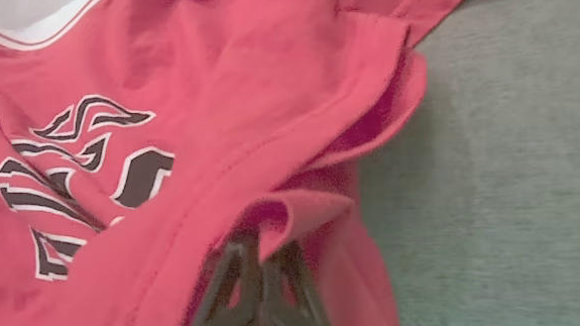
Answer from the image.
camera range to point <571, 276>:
0.143 m.
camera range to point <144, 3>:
0.259 m.
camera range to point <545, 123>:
0.173 m.
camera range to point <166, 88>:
0.234 m.
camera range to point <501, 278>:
0.148 m.
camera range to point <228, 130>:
0.144 m.
